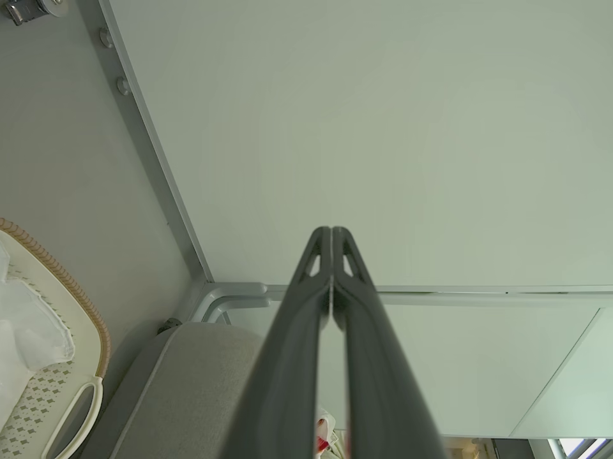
The spot at (111, 185) is at a depth of 25.9 in.
The spot at (184, 282) lies at roughly 37.1 in from the camera.
The Euclidean distance from the spot at (507, 129) to the spot at (184, 282) measures 35.4 in.
The distance from the camera to the spot at (92, 71) comes out to 23.6 in.
